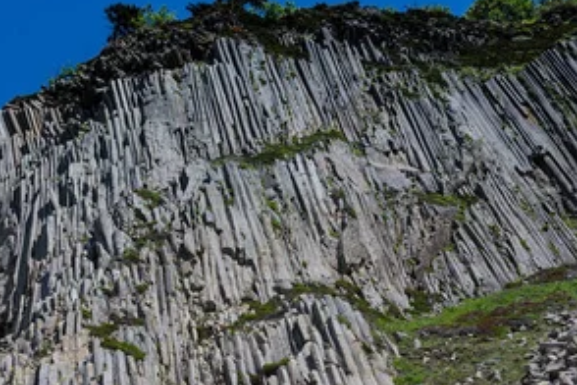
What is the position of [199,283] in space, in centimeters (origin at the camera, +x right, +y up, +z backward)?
(-251, -256, -1948)

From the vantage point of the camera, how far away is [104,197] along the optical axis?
78.1ft

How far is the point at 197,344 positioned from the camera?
17177 millimetres

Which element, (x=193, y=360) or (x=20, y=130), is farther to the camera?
(x=20, y=130)

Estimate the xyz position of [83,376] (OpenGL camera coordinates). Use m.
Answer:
(-4.51, -4.02, -14.93)

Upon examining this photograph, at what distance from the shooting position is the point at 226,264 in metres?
20.4

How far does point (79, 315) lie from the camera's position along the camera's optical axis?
17963mm

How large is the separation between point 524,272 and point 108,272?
1445cm

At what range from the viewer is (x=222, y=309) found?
61.5 ft

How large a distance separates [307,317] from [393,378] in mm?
2665

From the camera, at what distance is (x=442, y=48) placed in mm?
35037

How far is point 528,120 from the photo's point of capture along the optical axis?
106 ft

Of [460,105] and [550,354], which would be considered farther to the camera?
[460,105]

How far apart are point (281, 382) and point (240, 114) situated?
48.6ft

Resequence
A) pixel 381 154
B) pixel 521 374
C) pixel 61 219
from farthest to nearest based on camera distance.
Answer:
pixel 381 154 > pixel 61 219 > pixel 521 374

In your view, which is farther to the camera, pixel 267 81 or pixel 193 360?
pixel 267 81

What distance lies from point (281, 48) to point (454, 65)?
8.30 metres

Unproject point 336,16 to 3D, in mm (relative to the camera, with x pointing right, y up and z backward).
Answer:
(2215, 8174, -34327)

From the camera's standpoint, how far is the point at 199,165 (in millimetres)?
24593

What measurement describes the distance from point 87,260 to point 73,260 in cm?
65

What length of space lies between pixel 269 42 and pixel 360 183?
9897mm

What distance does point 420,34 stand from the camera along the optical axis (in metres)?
35.1

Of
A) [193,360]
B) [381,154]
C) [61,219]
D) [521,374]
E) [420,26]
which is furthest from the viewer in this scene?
[420,26]
